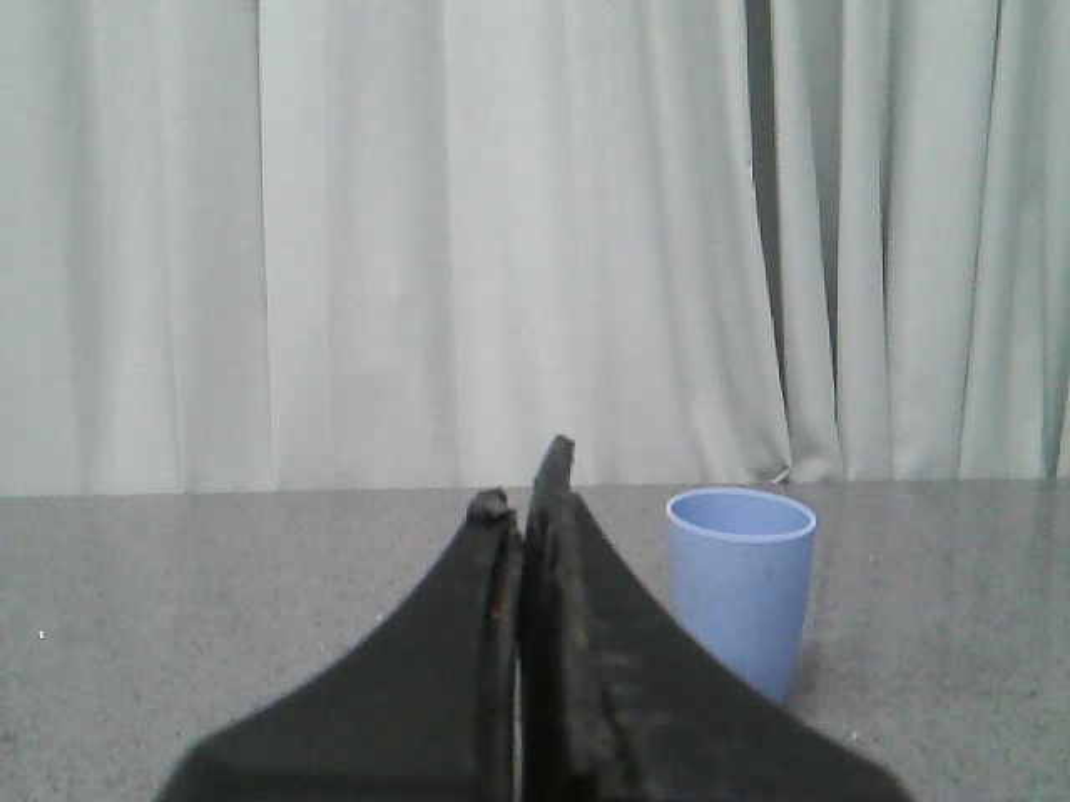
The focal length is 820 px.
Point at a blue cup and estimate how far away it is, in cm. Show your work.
Location: (741, 538)
Edges: (673, 584), (806, 601)
Size in the image = √((806 - 673)² + (601 - 584)²) = 134 px
Actual size ≈ 6.7 cm
Distance = focal length × actual size / size in the image = 820 × 6.7 / 134 = 41.0 cm
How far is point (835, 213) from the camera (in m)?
0.813
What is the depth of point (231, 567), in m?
0.641
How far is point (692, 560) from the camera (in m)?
0.424
